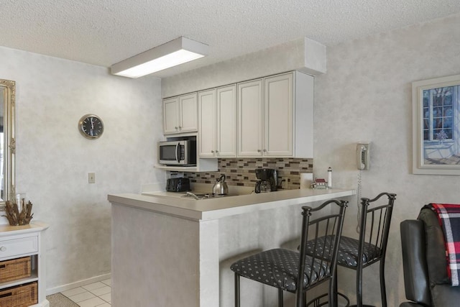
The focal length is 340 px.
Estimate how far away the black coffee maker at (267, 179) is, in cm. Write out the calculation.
Endpoints: (259, 168), (259, 192)
Real size ≈ 25.8 cm
Size in pixels = 192 − 168 = 24 px
Depth = focal length × real size ÷ size in pixels = 340 × 25.8 ÷ 24 = 365.5 cm
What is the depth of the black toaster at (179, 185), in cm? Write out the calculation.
Endpoints: (166, 185), (190, 184)
Real size ≈ 31.0 cm
Size in pixels = √((190 − 166)² + (185 − 184)²) = 24 px
Depth = focal length × real size ÷ size in pixels = 340 × 31.0 ÷ 24 = 439.2 cm
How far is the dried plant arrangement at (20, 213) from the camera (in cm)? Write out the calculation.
Endpoints: (3, 215), (33, 215)
Real size ≈ 27.0 cm
Size in pixels = 33 − 3 = 30 px
Depth = focal length × real size ÷ size in pixels = 340 × 27.0 ÷ 30 = 306.0 cm
